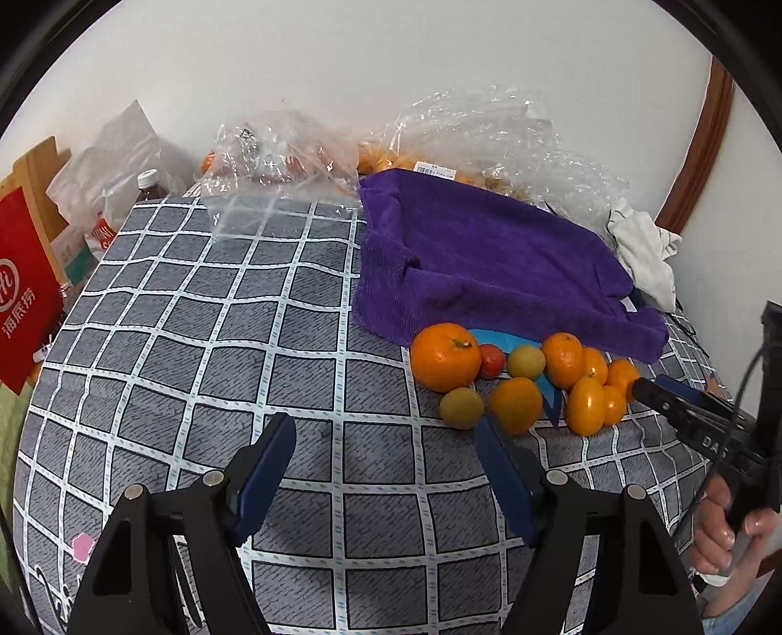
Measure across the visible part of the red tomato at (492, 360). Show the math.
Physical size: about 2.2 cm
Opposite edges: (492, 344), (492, 379)
Size in pixels = 379 - 344 = 35 px
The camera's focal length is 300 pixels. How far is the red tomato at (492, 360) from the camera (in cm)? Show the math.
Depth = focal length * physical size / size in pixels = 300 * 2.2 / 35 = 18.9 cm
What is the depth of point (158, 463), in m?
0.11
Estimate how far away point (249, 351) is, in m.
0.17
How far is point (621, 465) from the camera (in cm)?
16.4
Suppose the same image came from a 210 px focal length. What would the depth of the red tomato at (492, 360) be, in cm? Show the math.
Depth = focal length * physical size / size in pixels = 210 * 2.2 / 35 = 13.2 cm
